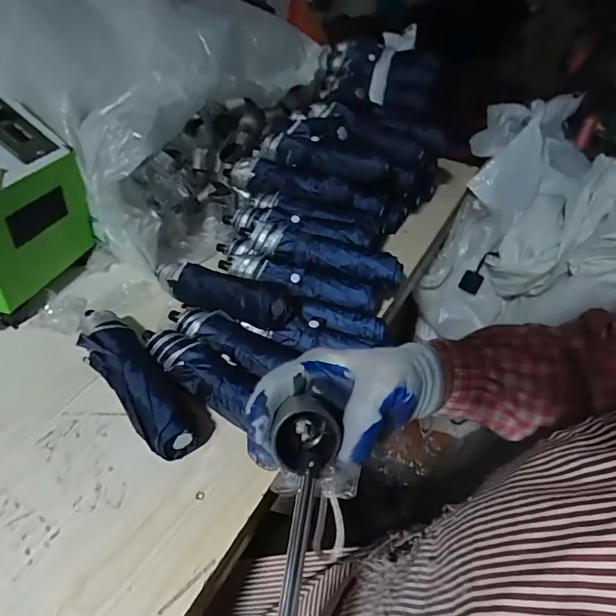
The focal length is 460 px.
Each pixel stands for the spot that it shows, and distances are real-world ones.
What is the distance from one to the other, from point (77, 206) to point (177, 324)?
0.223 meters

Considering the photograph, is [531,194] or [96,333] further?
[531,194]

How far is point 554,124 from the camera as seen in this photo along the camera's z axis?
1039 millimetres

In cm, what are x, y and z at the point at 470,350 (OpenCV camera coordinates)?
(12.6, 3.3, 35.6)

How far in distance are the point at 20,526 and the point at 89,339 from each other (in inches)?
6.95

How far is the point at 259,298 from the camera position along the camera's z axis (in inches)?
20.30

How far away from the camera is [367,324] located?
22.35 inches

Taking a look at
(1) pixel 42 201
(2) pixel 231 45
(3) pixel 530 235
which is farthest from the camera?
(3) pixel 530 235

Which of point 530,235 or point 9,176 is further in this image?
point 530,235

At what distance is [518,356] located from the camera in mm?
359

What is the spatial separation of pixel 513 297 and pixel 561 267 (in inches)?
4.94

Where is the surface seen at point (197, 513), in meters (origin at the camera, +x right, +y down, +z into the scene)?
(-0.099, 0.185, 0.413)

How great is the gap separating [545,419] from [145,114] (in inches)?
19.62

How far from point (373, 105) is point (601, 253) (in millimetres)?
458

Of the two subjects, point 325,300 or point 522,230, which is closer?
point 325,300

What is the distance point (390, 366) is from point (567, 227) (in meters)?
0.677

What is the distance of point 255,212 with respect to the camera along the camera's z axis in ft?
2.199

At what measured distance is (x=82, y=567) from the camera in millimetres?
367

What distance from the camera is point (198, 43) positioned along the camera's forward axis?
24.60 inches

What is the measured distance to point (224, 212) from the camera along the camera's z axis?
0.723 meters

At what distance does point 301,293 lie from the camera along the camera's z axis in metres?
0.610

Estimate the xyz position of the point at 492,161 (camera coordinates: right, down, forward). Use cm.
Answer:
(38.3, -30.4, 95.0)

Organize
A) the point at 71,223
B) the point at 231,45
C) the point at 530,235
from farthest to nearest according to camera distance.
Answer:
the point at 530,235 → the point at 231,45 → the point at 71,223
